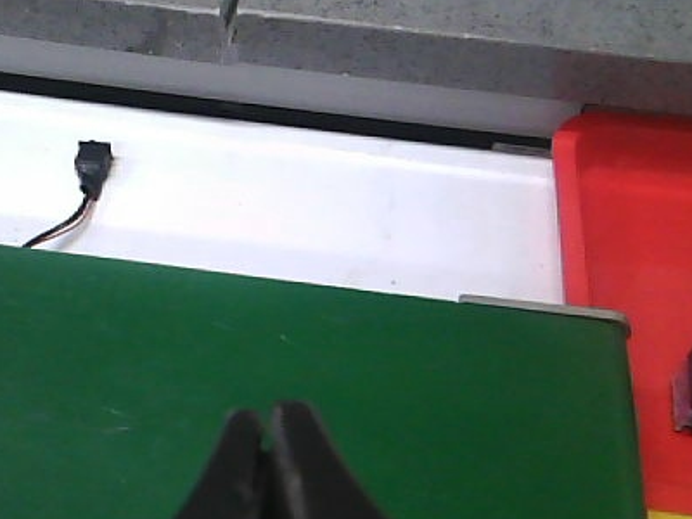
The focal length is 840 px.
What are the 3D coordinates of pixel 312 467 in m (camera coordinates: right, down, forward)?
(-0.004, 0.023, 0.094)

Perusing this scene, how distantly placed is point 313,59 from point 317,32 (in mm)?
21

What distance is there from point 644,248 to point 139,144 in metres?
0.33

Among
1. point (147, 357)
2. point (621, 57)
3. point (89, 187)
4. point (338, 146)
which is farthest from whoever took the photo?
point (338, 146)

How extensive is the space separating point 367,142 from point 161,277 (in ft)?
0.68

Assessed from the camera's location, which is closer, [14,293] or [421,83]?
[14,293]

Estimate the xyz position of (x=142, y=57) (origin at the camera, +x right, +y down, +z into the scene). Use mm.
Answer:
(-135, -134, 553)

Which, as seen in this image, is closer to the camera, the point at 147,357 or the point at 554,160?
the point at 147,357

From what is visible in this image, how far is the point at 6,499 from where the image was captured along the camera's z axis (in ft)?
1.13

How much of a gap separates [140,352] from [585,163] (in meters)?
0.31

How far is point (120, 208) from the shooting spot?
527 mm

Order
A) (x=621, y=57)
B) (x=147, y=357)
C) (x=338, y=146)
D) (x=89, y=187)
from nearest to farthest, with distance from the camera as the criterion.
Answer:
(x=147, y=357), (x=621, y=57), (x=89, y=187), (x=338, y=146)

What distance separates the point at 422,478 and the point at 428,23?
0.27m

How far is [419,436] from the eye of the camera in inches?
14.58

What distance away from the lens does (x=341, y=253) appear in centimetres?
51.3

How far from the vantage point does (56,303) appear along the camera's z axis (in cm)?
40.1

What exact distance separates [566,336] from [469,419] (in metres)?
0.06

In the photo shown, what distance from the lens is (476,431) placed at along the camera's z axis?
14.68 inches

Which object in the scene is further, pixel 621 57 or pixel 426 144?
pixel 426 144

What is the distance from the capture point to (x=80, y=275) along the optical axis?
1.349 feet

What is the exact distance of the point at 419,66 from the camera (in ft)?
1.67

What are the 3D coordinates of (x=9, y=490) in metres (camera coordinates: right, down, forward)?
(-0.141, 0.097, 0.347)

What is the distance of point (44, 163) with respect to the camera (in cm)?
54.7
